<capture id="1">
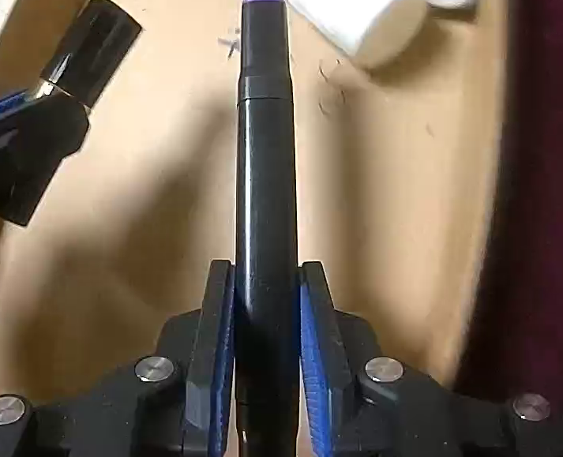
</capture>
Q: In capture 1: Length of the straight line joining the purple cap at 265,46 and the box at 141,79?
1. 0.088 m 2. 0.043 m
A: 1
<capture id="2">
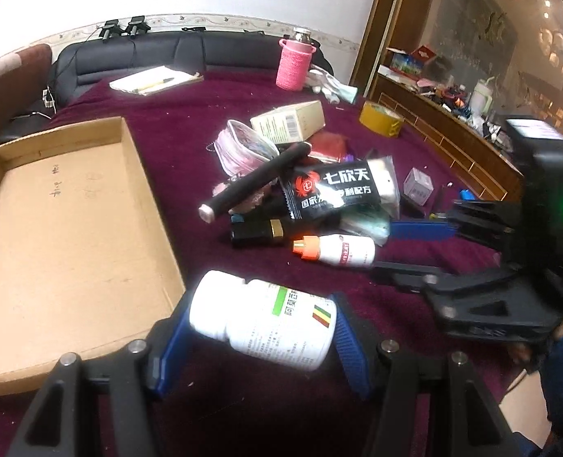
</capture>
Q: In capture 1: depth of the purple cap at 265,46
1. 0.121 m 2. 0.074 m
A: 1
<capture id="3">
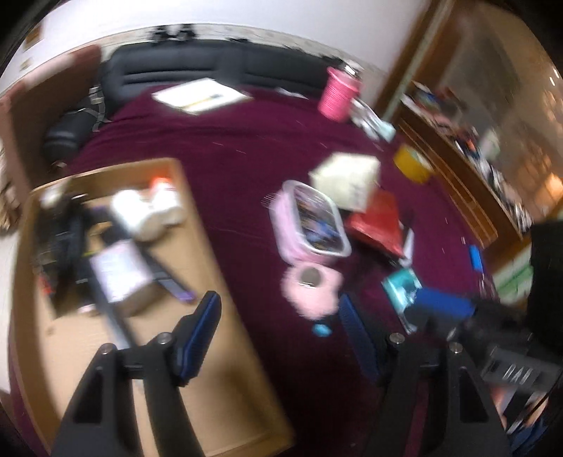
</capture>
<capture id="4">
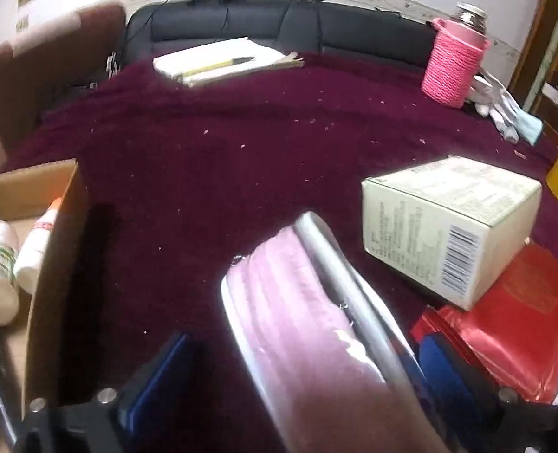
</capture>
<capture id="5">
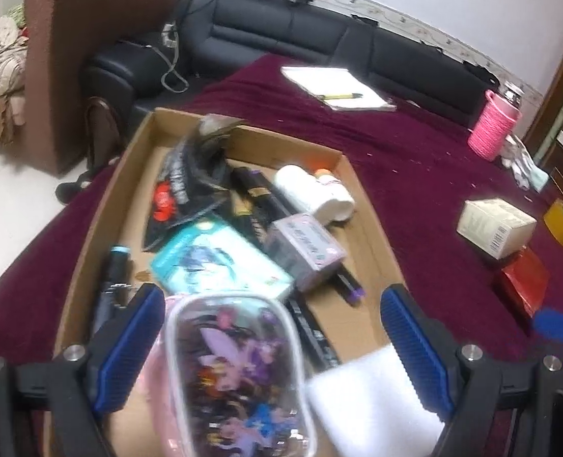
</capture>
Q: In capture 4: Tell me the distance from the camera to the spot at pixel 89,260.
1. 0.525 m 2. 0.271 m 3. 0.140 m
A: 3
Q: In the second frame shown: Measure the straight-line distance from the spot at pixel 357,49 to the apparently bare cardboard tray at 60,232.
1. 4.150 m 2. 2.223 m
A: 2
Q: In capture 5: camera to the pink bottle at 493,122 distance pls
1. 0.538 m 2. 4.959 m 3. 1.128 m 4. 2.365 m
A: 1
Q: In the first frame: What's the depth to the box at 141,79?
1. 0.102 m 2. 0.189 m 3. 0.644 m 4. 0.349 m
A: 2
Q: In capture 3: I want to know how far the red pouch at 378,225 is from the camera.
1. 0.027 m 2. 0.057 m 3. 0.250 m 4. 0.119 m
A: 3
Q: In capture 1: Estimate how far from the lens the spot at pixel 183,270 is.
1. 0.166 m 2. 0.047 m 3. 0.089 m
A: 1
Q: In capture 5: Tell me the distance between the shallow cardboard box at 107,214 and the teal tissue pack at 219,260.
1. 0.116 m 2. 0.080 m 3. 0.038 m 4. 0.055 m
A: 2
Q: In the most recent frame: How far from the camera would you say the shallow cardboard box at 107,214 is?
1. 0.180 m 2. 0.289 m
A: 1
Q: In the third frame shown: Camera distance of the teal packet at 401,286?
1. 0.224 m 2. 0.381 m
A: 1
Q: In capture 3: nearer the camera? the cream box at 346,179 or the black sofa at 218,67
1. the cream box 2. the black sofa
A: 1
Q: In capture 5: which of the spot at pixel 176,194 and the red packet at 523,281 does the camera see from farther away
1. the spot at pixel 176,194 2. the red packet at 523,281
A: 2
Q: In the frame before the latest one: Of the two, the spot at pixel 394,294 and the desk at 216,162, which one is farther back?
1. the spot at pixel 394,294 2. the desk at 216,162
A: 2
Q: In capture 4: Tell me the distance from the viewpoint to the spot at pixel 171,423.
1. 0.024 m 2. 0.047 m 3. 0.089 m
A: 3
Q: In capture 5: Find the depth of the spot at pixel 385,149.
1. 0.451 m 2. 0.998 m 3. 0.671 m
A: 1
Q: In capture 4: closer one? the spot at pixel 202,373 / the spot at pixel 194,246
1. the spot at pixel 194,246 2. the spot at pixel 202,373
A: 2
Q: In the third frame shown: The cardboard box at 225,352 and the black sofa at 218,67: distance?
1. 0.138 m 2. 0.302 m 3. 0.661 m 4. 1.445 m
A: 4
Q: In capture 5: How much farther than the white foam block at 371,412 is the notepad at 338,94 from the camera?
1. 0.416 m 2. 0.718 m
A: 1
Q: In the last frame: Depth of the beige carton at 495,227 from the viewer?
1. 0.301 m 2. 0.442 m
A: 1
